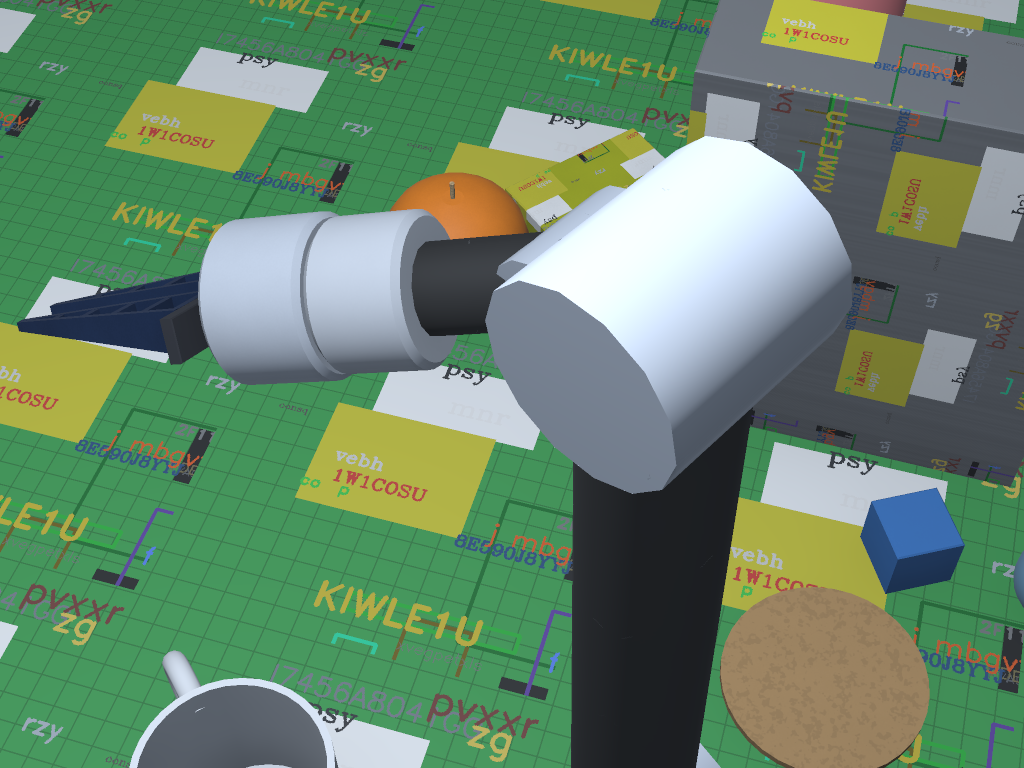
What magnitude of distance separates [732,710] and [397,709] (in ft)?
0.49

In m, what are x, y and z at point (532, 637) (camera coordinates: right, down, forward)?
(0.010, 0.118, 0.703)

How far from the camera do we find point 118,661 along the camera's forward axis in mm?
698

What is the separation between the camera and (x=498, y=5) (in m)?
0.99

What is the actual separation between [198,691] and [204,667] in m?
0.10

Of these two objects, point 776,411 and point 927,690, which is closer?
point 927,690

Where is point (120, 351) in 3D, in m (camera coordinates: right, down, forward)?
(-0.210, -0.017, 0.811)

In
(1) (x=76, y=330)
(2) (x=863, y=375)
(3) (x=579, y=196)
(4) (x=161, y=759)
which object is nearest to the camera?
(4) (x=161, y=759)

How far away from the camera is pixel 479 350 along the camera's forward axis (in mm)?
809

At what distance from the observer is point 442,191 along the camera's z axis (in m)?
0.78

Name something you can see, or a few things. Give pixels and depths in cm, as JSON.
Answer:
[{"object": "mug", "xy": [232, 726], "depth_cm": 62.9}]

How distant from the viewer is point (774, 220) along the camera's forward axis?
30.1cm

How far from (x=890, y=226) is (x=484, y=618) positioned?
0.843ft

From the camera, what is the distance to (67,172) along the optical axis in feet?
2.94

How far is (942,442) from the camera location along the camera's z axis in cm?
73.9

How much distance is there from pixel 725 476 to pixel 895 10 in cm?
45.7

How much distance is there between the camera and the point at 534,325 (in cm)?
30.2

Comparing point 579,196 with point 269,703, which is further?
point 579,196
